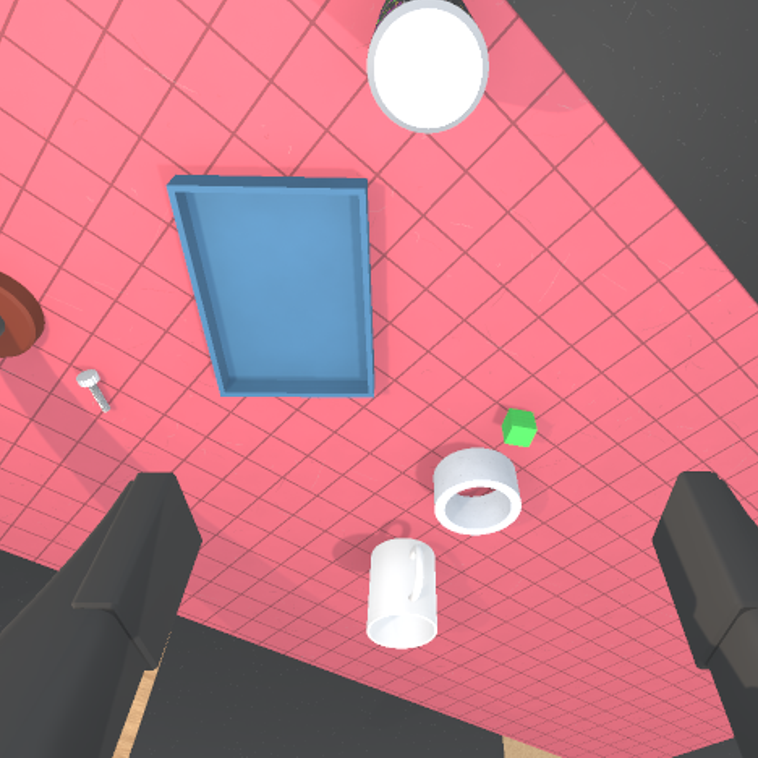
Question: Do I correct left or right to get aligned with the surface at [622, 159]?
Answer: Pretty sure it's right.

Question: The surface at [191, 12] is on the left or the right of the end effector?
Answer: The surface at [191, 12]? left.

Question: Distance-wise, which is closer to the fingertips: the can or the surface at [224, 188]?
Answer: That's the can.

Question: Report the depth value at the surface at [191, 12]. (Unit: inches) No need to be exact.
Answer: It's about 15 in away.

